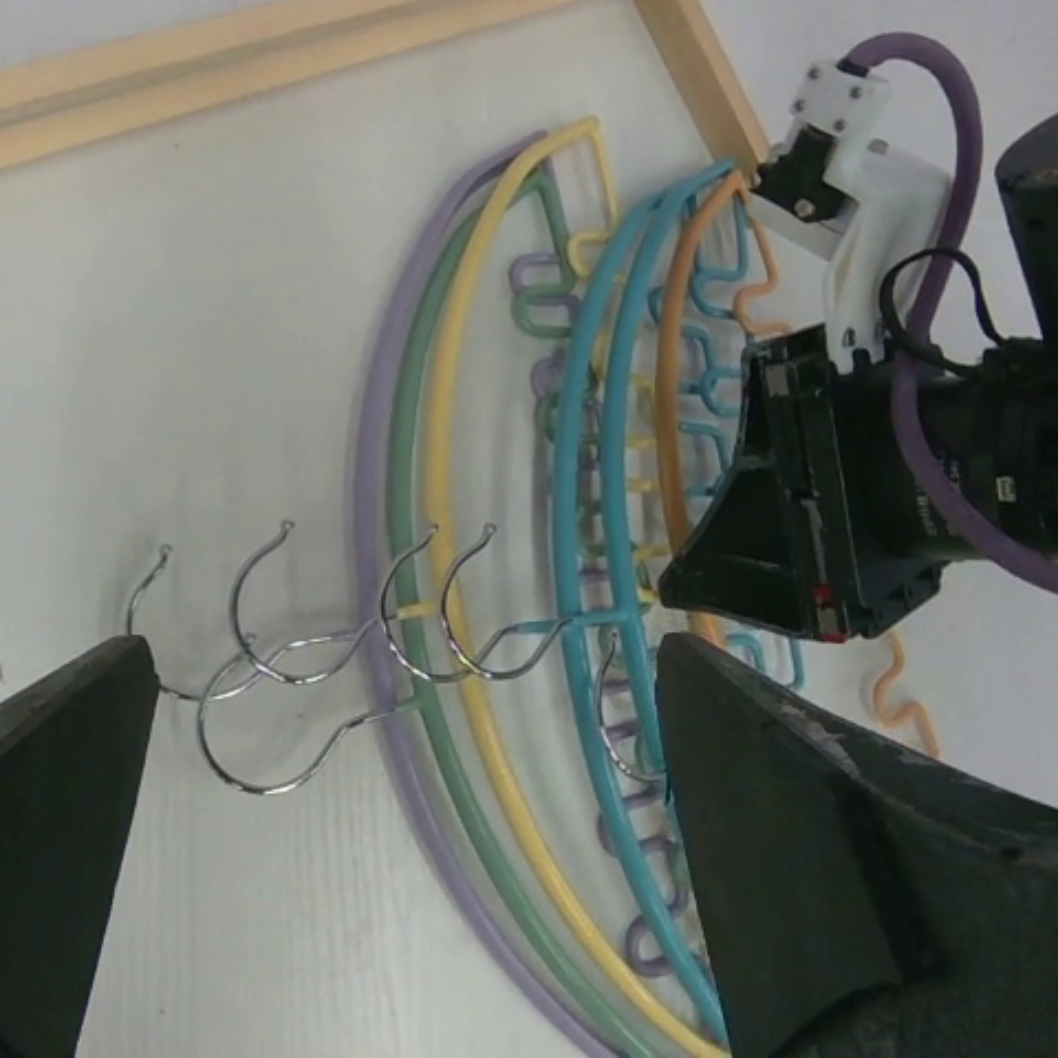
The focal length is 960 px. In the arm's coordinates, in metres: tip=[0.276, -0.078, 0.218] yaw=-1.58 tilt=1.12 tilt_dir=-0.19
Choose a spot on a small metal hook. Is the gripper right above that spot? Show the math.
Small metal hook: pixel (545, 629)
Going straight down, the gripper lands at: (212, 696)
Gap right in the image ~ 0.123 m
Gap up in the image ~ 0.024 m
Image right, in the arm's axes = (cos(yaw), sin(yaw)) = (cos(-1.58), sin(-1.58)) = (-0.009, -1.000)
Image up, in the arm's axes = (-sin(yaw), cos(yaw)) = (1.000, -0.009)
Move = gap right * image right + gap up * image up = 0.123 * (-0.009, -1.000) + 0.024 * (1.000, -0.009) = (0.023, -0.123) m
New position = tip + move = (0.276, -0.078) + (0.023, -0.123) = (0.299, -0.201) m
Distance to move = sqrt(0.023**2 + (-0.123)**2) = 0.125 m
Lined up (within 0.02 m)? 0.125 >= 0.02, so no
